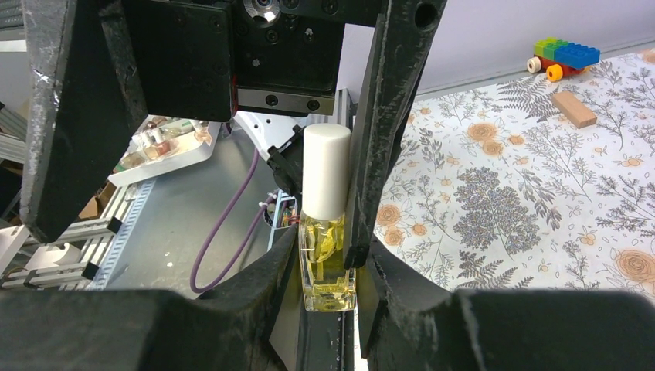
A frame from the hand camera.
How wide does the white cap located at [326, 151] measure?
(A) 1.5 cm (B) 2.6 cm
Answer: (A) 1.5 cm
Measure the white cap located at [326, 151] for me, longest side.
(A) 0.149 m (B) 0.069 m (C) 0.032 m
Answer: (C) 0.032 m
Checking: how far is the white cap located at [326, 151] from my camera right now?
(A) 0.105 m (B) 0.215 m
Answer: (A) 0.105 m
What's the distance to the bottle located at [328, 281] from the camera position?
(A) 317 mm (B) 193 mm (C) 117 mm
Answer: (C) 117 mm
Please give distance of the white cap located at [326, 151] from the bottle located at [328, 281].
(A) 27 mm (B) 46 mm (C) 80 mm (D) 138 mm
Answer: (B) 46 mm
